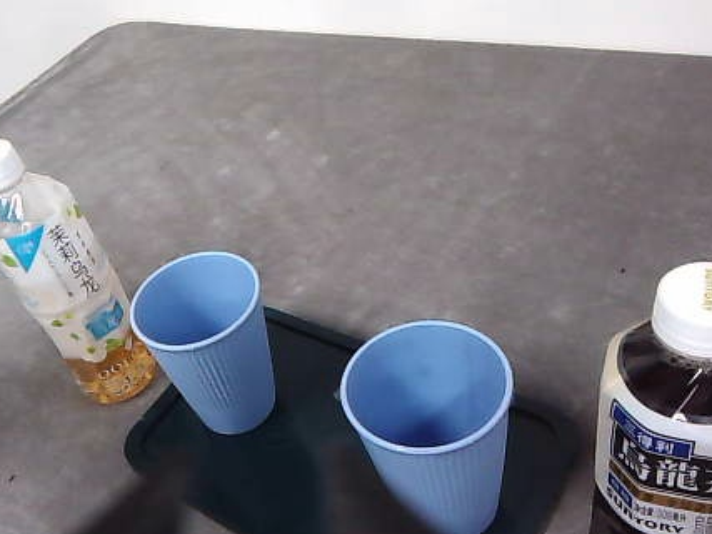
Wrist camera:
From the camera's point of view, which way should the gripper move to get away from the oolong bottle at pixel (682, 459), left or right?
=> left
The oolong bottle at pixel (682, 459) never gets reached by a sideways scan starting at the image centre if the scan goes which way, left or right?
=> left
